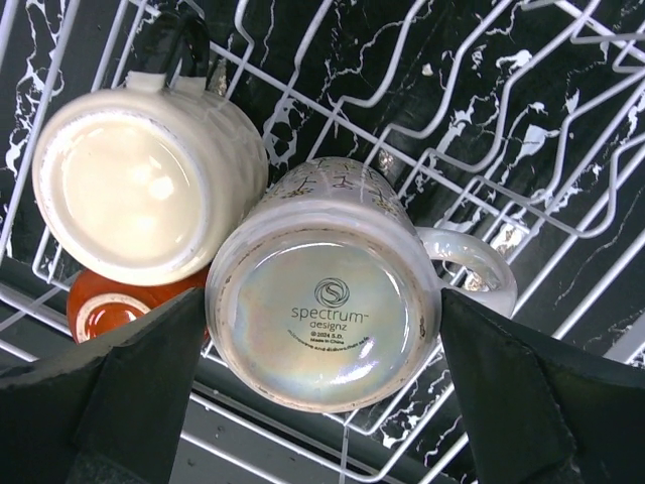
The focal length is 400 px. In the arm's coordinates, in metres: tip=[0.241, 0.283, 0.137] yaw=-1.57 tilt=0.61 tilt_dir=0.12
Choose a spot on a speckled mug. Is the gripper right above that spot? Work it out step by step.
Speckled mug: at (323, 313)
Where the gripper would land: (321, 297)
Gap right in the picture: about 0.002 m
Gap up in the picture: about 0.001 m
Picture right, in the arm's axes = (cos(yaw), sin(yaw)) = (cos(-1.57), sin(-1.57)) = (0.001, -1.000)
Picture up, in the arm's axes = (-sin(yaw), cos(yaw)) = (1.000, 0.001)
Move = gap right * picture right + gap up * picture up = 0.002 * (0.001, -1.000) + 0.001 * (1.000, 0.001) = (0.001, -0.002) m
Goal = tip + move = (0.241, 0.283) + (0.001, -0.002) = (0.242, 0.281) m
Distance to move = sqrt(0.001^2 + (-0.002)^2) = 0.002 m
Lined up (within 0.02 m)? 0.002 < 0.02, so yes
